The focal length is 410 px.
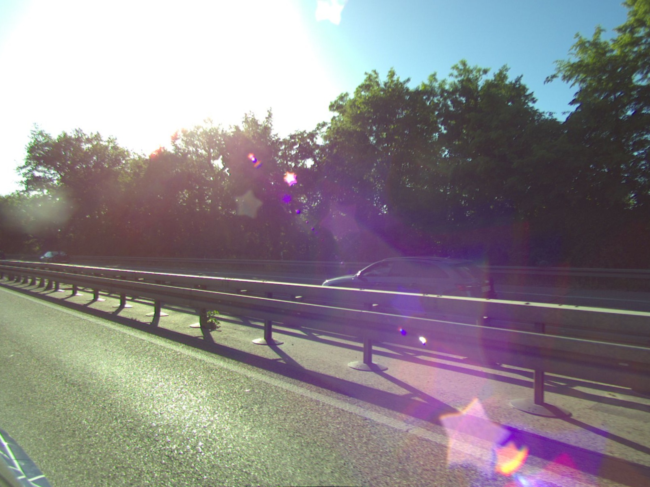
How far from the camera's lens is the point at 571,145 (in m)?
16.5

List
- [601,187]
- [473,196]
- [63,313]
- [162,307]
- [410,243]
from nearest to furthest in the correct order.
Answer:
1. [63,313]
2. [162,307]
3. [601,187]
4. [473,196]
5. [410,243]

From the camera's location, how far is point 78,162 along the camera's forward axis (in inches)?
2209

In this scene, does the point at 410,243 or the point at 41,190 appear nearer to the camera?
the point at 410,243

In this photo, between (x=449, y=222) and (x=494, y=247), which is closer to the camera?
(x=494, y=247)

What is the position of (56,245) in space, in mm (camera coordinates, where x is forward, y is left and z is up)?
(69711, 46256, -333)

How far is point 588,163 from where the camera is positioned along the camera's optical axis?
54.1ft

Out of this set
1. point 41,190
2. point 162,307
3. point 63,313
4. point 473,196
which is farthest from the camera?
point 41,190

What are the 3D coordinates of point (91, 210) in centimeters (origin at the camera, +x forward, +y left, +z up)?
(5844, 3366, 464)

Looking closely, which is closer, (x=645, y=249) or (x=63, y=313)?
(x=63, y=313)

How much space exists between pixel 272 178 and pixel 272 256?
20.8 feet

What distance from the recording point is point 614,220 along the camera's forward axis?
54.9ft

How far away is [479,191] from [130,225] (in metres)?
37.0

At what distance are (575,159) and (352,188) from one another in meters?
13.0

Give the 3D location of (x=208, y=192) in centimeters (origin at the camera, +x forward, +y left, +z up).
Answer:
(4242, 1225, 523)

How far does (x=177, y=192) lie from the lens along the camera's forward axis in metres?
38.7

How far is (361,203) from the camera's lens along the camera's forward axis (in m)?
25.5

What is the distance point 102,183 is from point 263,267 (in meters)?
37.6

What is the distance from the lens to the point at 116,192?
48049mm

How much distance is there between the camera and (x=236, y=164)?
31.4 metres

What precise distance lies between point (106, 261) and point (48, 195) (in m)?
26.3

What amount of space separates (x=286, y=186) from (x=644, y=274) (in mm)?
24904

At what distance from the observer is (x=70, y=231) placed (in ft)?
218
